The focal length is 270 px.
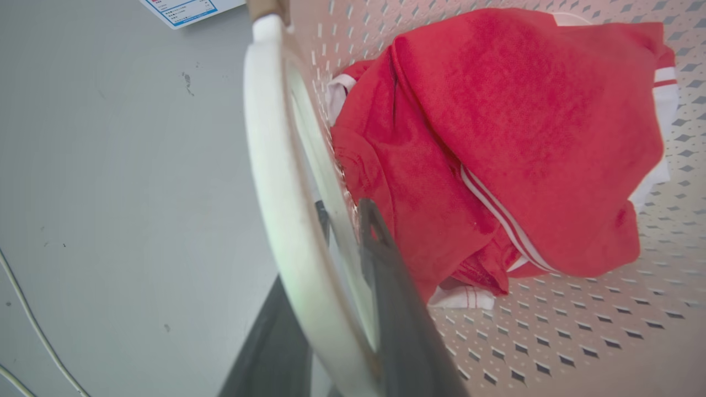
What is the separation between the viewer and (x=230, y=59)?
19.11 inches

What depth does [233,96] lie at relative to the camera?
485 millimetres

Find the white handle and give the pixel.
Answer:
(265, 138)
